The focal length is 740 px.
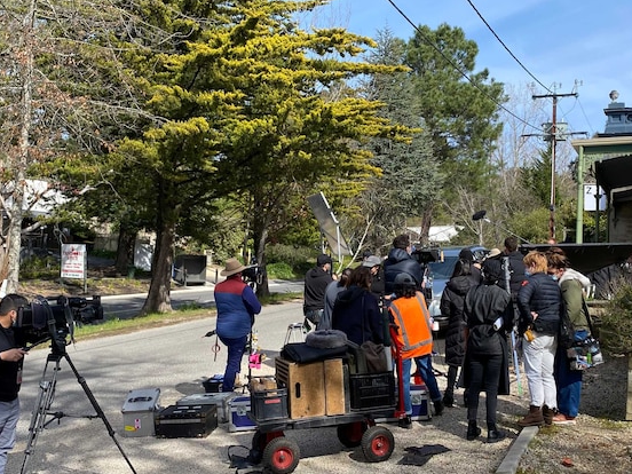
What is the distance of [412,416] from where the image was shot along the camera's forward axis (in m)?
7.83

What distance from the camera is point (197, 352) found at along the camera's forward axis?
45.8ft

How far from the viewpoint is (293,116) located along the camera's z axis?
2128 cm

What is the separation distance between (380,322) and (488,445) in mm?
1611

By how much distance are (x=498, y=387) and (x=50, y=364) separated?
8.59 meters

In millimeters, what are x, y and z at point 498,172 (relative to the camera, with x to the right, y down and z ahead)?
(14747, -5206, 59562)

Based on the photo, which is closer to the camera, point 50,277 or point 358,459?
point 358,459

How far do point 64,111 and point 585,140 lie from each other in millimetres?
11384

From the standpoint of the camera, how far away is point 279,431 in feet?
20.8

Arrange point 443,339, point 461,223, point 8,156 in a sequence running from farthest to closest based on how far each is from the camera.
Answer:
point 461,223
point 8,156
point 443,339

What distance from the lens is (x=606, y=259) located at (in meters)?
17.9

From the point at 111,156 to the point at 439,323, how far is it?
11.0 meters

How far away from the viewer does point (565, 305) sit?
24.5ft

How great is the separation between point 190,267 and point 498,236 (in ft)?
68.0

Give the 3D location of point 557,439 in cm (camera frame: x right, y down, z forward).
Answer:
(230, 193, 691)

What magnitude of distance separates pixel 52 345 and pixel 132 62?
14575 mm

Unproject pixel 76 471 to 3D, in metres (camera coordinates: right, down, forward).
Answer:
(-2.12, 2.07, 6.53)

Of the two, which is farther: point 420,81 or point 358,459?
point 420,81

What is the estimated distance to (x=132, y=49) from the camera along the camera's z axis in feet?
59.1

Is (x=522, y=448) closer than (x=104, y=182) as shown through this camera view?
Yes

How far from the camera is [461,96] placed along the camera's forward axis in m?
53.2

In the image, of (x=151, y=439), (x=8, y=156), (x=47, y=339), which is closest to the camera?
(x=47, y=339)

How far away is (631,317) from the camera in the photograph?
762 centimetres
